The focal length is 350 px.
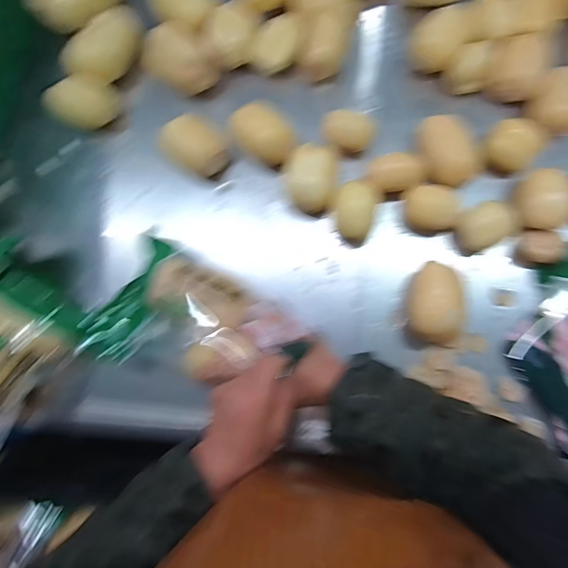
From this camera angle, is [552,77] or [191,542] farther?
[552,77]

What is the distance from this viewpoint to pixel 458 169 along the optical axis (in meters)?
0.47

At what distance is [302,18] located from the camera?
531mm

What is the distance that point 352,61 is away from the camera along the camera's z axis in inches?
21.78

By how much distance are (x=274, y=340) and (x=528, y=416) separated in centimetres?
36.3

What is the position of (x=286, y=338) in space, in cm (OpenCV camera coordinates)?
(0.8, 6.2, 42.6)

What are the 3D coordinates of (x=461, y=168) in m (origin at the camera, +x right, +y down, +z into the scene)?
(0.263, -0.171, 0.468)

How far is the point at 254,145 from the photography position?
50.9cm

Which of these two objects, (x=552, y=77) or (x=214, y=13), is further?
(x=214, y=13)

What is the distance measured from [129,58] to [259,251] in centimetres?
39.4

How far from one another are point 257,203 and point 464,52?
407 mm

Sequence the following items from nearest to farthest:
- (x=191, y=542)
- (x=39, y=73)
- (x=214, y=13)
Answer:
(x=191, y=542), (x=214, y=13), (x=39, y=73)

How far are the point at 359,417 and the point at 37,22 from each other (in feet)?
2.71

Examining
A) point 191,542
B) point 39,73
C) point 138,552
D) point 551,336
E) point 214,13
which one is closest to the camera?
point 191,542

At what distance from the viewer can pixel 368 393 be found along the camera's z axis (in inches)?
15.51

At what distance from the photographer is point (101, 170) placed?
0.61 m

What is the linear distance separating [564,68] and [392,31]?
276 millimetres

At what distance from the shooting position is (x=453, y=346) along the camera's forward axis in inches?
18.76

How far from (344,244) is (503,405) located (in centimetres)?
31.9

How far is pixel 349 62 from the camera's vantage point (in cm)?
55.5

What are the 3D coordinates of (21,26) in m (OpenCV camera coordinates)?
(-0.442, -0.444, 0.622)

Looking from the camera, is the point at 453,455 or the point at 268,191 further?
the point at 268,191

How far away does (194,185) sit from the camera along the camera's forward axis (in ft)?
1.88
